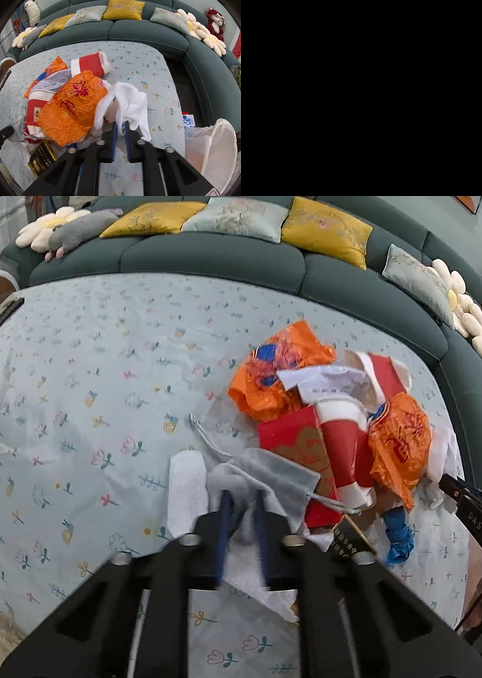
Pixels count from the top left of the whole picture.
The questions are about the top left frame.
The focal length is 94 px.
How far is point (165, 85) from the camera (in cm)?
20.0
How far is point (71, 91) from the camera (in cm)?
13.2
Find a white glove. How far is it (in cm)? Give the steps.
Pixel: (129, 98)
Edges: (120, 135), (124, 82)
Size in pixels = √((124 - 120)² + (135 - 82)²) = 53 px
Real size ≈ 7.2 cm
Depth = focal length · real size / size in pixels = 94 · 7.2 / 53 = 12.8 cm
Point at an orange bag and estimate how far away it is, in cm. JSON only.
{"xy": [70, 108], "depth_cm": 13.1}
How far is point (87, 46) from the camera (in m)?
0.289
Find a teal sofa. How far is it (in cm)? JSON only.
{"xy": [135, 30], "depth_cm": 55.4}
